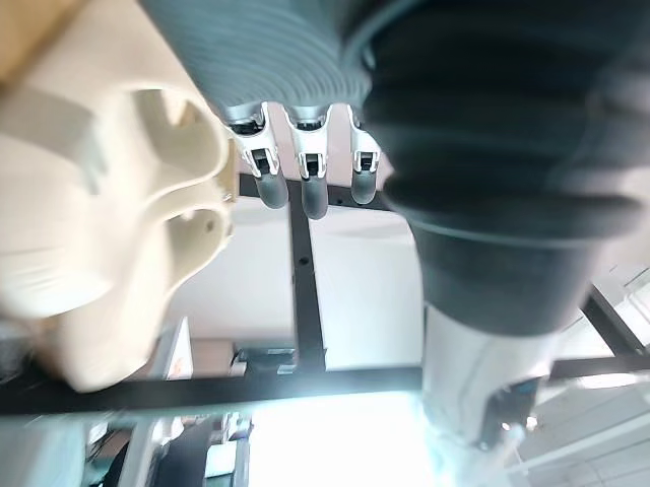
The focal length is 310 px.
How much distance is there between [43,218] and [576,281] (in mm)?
166

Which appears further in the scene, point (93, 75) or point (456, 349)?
point (93, 75)

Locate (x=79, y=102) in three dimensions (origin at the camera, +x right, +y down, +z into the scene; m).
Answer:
(-0.101, -0.059, 0.121)

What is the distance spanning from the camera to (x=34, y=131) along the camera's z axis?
0.112 metres

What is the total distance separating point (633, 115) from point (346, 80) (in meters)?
0.048

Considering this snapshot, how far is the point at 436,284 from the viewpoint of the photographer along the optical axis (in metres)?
0.068

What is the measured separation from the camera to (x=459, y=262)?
61mm

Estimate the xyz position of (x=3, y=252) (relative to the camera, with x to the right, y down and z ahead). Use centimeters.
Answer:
(-11.7, 0.0, 10.8)

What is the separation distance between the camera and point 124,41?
129 mm

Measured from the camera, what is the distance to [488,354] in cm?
6.9

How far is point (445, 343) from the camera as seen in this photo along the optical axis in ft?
0.243

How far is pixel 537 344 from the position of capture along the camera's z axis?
2.60 inches

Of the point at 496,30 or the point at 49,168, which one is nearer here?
the point at 496,30

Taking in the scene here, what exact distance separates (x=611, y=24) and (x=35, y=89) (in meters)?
0.166

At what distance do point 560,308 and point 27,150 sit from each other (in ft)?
0.559

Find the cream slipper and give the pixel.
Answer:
(92, 233)

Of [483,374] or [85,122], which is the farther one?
[85,122]

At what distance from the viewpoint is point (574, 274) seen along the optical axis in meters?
0.058
